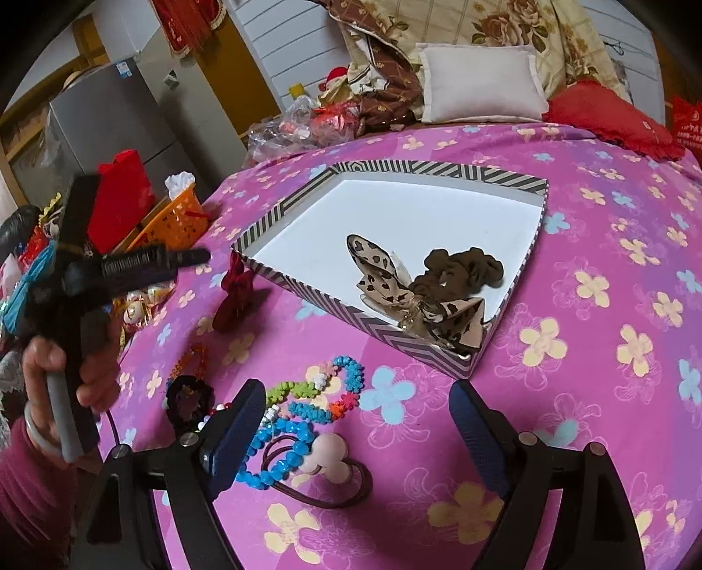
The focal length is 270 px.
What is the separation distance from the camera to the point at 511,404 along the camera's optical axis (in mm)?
138

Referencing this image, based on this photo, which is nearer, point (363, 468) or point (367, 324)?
point (363, 468)

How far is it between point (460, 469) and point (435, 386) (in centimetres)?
5.8

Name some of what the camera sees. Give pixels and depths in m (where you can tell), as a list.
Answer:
- blue bead bracelet (281, 456)
- brown scrunchie (464, 267): 0.176 m
- leopard-print bow (395, 285): 0.198 m
- dark flower hair tie (189, 401)
- red cushion (610, 118)
- white pillow (478, 83)

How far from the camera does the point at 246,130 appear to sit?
1140mm

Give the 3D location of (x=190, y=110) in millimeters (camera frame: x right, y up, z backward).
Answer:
(-989, 1220, -1072)

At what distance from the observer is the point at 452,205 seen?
0.917 feet

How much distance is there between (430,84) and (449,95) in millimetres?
100

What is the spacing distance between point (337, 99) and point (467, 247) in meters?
0.941

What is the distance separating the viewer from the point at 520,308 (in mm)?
176

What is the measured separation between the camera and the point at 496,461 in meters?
0.066

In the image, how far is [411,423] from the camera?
0.513 ft

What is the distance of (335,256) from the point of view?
0.292 meters

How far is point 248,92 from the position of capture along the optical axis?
0.937m

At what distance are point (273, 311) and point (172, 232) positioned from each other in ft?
1.416

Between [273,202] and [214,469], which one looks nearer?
[214,469]

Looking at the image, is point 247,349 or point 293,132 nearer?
point 247,349

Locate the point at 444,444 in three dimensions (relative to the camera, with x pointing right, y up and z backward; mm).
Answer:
(54, -79, -140)
